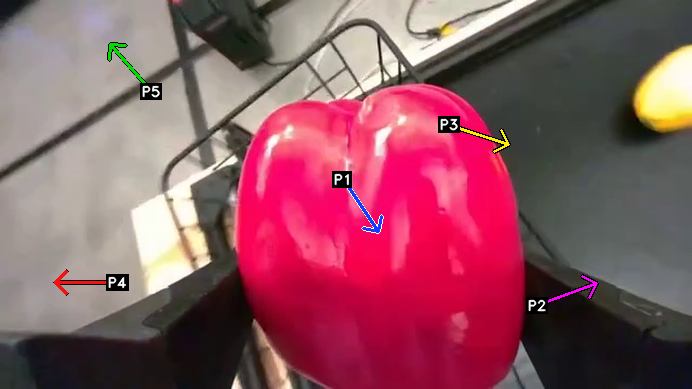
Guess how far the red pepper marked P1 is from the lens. 2.9 in, roughly.
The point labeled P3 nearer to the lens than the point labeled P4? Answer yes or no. yes
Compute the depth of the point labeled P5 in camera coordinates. 71.8 in or so.
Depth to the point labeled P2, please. It's 3.0 in away.
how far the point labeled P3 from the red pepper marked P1 It's about 11.6 in.
